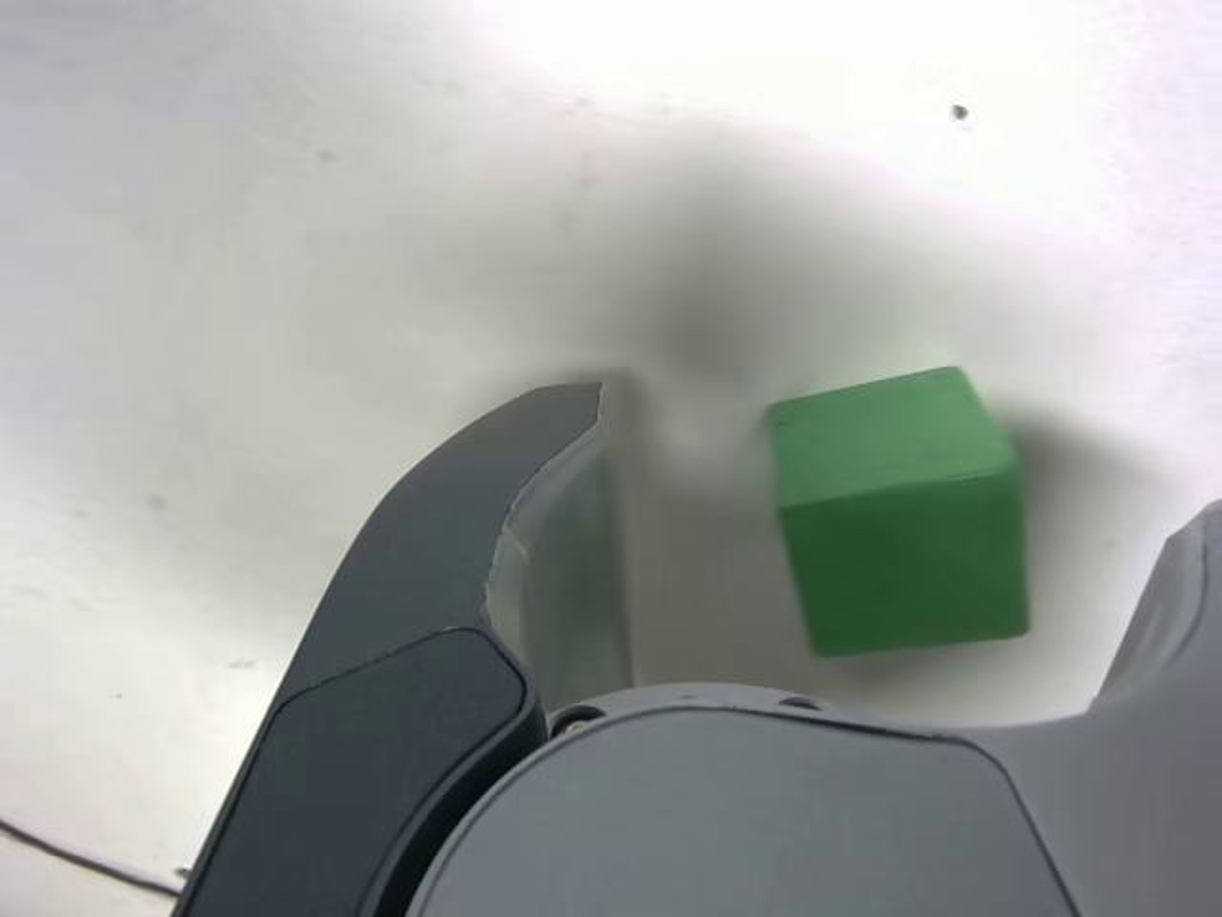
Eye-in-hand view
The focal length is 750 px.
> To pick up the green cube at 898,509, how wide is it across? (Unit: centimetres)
Around 3.9 centimetres across.
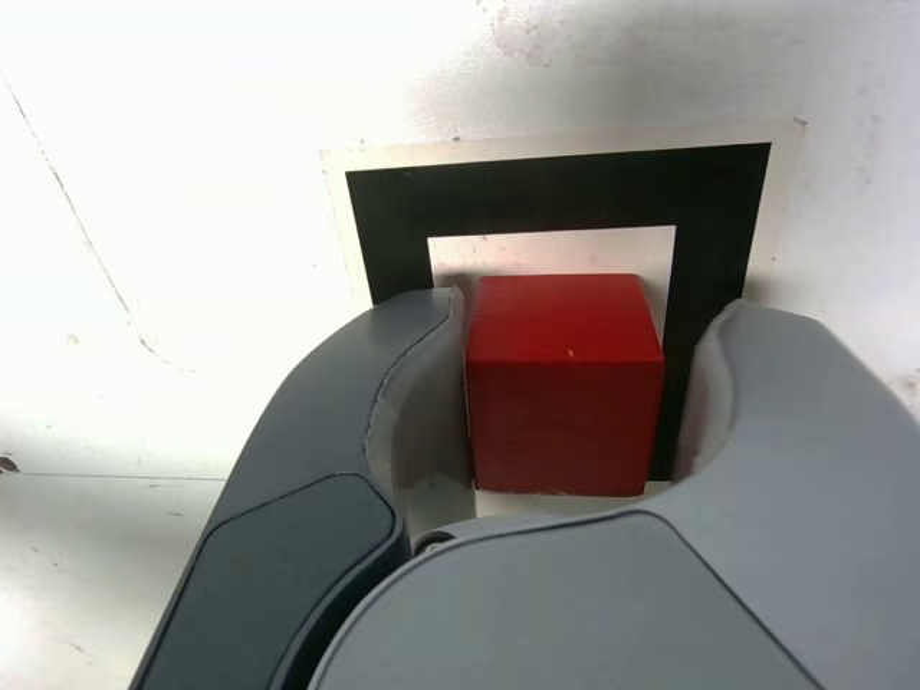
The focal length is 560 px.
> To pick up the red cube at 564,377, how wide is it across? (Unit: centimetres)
Around 4.0 centimetres across.
